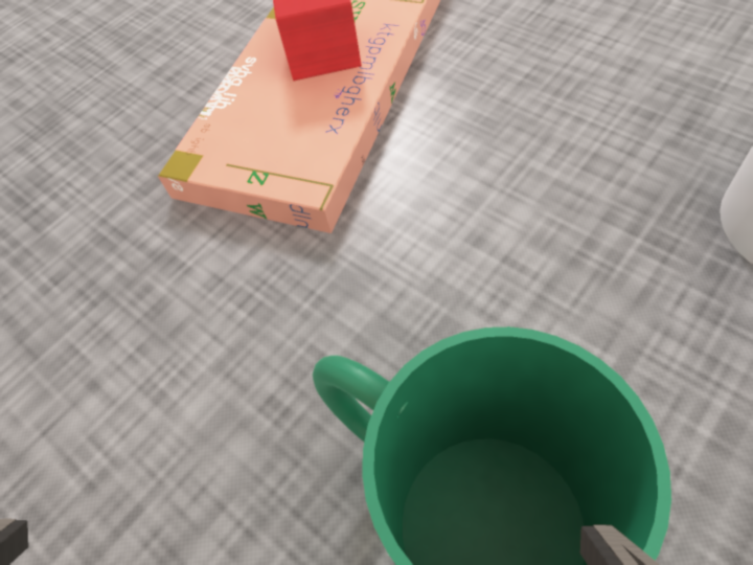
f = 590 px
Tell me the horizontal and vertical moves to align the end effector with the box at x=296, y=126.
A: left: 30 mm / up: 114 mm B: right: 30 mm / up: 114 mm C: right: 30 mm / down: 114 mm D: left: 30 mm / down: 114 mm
A: left: 30 mm / up: 114 mm
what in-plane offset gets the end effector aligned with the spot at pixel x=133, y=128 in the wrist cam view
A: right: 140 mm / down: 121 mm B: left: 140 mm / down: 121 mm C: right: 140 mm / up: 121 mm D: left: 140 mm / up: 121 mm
D: left: 140 mm / up: 121 mm
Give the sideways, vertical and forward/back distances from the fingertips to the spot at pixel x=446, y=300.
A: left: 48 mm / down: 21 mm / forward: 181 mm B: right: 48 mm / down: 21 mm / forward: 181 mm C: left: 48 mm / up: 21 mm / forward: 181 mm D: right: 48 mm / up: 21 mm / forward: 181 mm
D: right: 48 mm / up: 21 mm / forward: 181 mm
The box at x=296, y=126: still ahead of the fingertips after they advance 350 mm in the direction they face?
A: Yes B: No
B: No
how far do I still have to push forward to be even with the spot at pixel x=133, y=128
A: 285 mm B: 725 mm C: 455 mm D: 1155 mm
A: 285 mm
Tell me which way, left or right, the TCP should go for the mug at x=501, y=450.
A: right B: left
A: right
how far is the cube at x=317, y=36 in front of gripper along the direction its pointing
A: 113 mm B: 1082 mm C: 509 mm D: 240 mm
D: 240 mm
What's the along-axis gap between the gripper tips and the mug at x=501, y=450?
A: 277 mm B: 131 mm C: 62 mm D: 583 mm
B: 131 mm
